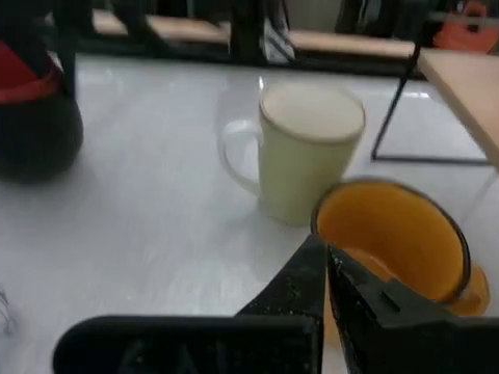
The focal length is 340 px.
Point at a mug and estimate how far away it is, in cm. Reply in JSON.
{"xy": [308, 134], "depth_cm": 25.9}
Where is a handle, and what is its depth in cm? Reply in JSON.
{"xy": [240, 128], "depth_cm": 28.0}
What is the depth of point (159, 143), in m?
0.406
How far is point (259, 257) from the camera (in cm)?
31.6
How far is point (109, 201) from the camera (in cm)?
33.7
